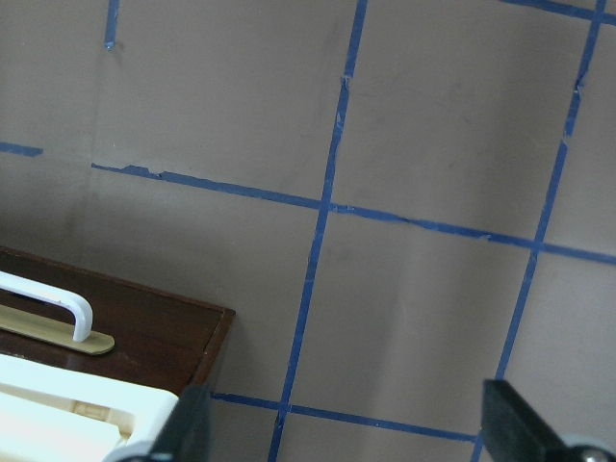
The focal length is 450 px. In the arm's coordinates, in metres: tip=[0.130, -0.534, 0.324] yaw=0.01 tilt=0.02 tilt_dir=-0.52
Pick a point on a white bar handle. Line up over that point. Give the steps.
White bar handle: at (12, 283)
Where the gripper would land: (319, 250)
Offset right in the picture ≈ -0.230 m
Offset up in the picture ≈ 0.007 m (as if seen from straight overhead; perspective puts the point's pixel below the landing spot)
Picture right, in the arm's axes = (cos(yaw), sin(yaw)) = (cos(0.01), sin(0.01)) = (1.000, 0.010)
Picture up, in the arm's axes = (-sin(yaw), cos(yaw)) = (-0.010, 1.000)
Move = offset right × picture right + offset up × picture up = -0.230 × (1.000, 0.010) + 0.007 × (-0.010, 1.000) = (-0.230, 0.005) m
Goal = tip + move = (0.130, -0.534) + (-0.230, 0.005) = (-0.100, -0.529) m
Distance to move = √((-0.230)² + 0.005²) = 0.230 m
Lined up already (within 0.02 m)? 0.230 ≥ 0.02, so no
